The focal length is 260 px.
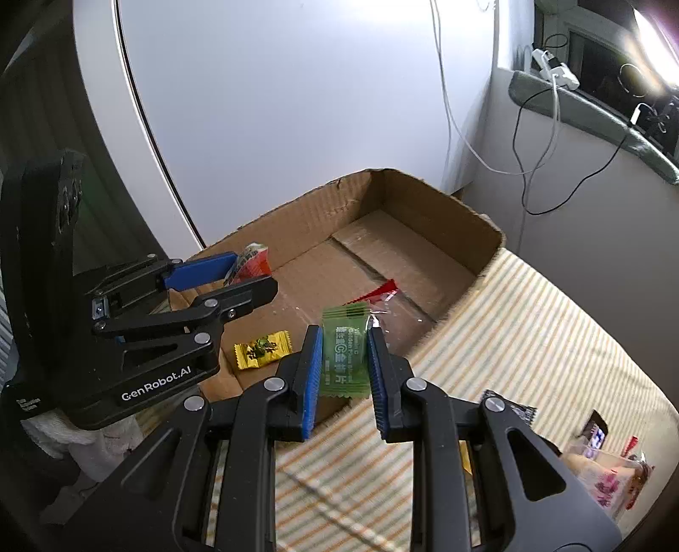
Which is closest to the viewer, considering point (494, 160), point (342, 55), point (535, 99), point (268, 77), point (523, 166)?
point (268, 77)

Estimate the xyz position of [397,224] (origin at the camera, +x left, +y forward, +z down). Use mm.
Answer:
(-65, 296, -51)

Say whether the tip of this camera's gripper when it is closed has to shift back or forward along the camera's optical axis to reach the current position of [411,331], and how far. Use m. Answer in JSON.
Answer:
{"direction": "forward", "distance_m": 0.079}

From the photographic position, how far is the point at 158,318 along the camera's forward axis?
9.8 centimetres

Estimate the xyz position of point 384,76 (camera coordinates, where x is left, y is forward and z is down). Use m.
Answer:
(-0.055, 0.266, -0.247)

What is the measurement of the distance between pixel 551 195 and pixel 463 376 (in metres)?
0.495

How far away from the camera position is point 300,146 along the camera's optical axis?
0.883ft

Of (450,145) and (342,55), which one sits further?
(450,145)

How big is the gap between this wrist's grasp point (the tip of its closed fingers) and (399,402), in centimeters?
6.1

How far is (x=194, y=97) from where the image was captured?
164mm

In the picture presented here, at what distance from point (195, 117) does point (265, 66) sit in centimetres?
8.1

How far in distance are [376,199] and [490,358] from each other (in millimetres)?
215

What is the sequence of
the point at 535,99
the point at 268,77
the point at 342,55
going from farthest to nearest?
the point at 535,99 → the point at 342,55 → the point at 268,77

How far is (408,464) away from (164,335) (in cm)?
17.4

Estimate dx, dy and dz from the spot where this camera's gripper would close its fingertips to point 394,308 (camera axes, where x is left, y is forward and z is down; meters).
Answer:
(-0.045, 0.095, -0.002)

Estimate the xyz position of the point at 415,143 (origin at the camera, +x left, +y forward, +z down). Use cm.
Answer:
(-12.1, 38.2, -20.5)

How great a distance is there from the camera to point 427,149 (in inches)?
16.17

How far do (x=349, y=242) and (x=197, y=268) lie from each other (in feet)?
0.536

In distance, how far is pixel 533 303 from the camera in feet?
0.701

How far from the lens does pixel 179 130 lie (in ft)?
0.573

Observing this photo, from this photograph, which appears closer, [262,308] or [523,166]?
[262,308]

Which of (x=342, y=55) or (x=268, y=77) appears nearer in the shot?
(x=268, y=77)

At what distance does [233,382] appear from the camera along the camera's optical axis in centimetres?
17.8

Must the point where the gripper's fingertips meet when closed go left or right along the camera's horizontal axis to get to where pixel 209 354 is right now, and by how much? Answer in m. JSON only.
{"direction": "left", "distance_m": 0.055}

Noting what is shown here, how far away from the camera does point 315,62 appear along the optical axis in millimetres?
209

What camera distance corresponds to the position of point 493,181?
535 millimetres

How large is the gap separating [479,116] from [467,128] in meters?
0.057
